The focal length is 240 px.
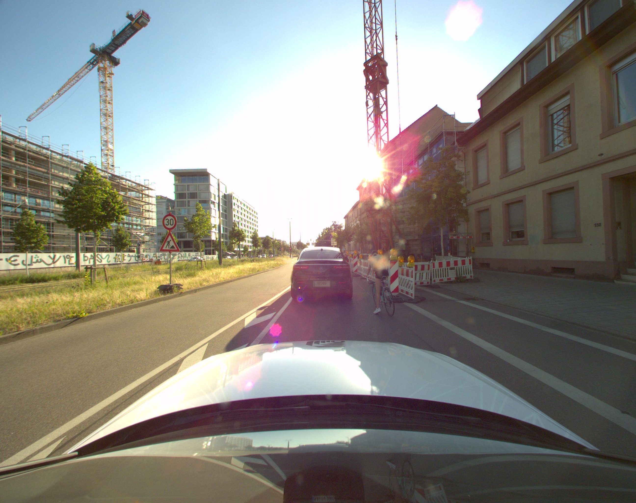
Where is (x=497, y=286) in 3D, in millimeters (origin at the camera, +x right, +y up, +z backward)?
(6653, -1368, -9047)

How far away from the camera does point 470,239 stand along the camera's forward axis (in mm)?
15478

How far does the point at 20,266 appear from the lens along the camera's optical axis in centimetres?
3119

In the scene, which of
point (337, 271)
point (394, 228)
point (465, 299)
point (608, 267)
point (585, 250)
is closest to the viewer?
point (337, 271)

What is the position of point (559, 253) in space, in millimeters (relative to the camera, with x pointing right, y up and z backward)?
(9869, -146, -9924)

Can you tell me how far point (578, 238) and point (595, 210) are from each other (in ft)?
3.73

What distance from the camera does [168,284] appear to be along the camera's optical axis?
424 inches

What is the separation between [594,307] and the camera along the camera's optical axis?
18.7 feet

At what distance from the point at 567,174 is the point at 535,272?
425 centimetres

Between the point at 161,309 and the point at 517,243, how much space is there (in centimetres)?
1524

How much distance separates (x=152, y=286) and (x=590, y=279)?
17140 millimetres

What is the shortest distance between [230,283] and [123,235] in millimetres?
28670

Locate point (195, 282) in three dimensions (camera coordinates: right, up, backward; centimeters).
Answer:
(-590, -146, -1103)

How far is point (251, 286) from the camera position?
34.7ft

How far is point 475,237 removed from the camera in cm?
1504

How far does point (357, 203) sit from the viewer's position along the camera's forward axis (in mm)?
52321

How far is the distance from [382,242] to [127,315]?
538 inches

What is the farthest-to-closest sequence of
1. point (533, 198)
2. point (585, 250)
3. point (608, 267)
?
point (533, 198) → point (585, 250) → point (608, 267)

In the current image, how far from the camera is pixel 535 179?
35.7ft

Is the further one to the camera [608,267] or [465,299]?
[608,267]

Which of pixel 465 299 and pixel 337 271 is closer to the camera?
pixel 337 271

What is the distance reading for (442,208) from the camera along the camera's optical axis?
35.7 ft

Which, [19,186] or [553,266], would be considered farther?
[19,186]
